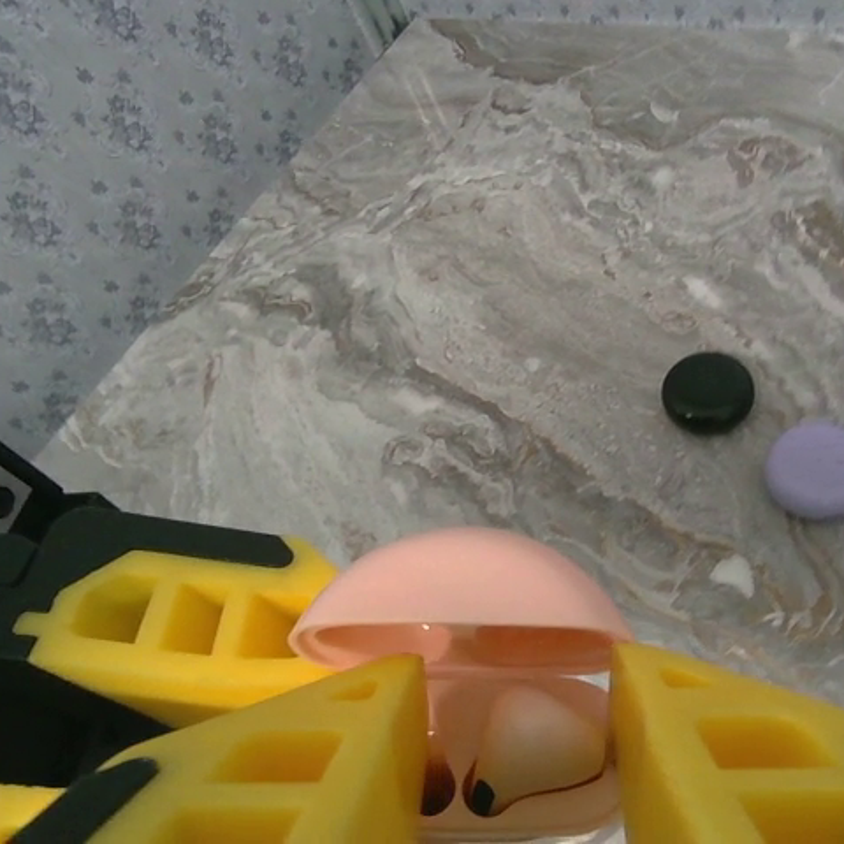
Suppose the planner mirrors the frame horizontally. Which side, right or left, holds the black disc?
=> Left
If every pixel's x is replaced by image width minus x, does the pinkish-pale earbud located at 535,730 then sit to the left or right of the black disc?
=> Right
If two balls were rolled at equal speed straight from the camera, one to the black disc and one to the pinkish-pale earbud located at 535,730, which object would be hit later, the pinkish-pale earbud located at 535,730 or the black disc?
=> The black disc
